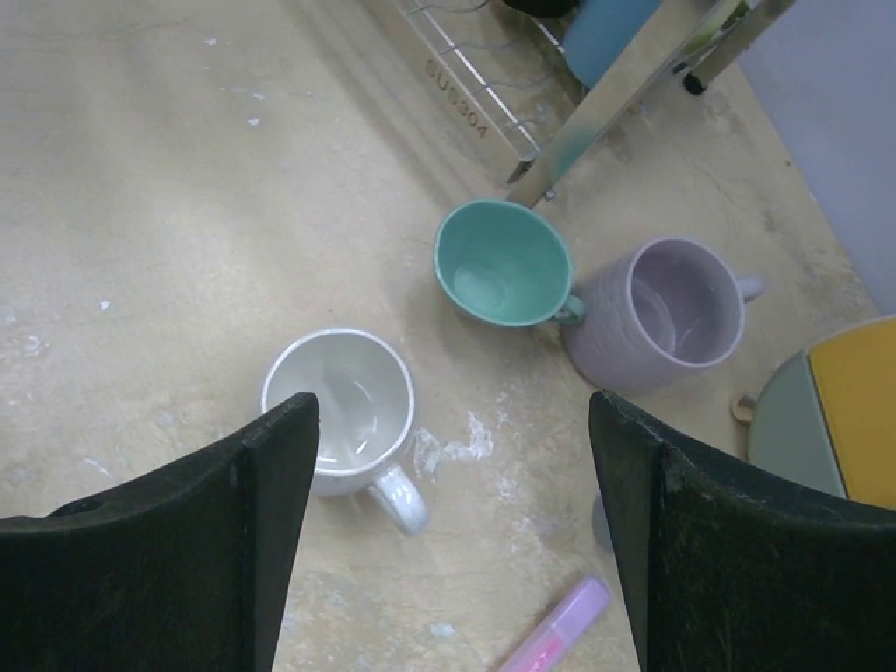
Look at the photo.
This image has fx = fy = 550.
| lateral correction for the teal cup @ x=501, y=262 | Right |
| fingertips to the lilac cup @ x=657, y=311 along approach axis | 8.4 inches |
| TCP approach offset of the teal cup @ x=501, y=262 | 8.6 inches |
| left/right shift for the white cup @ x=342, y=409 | 2.9 inches left |
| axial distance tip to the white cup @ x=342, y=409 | 4.3 inches |
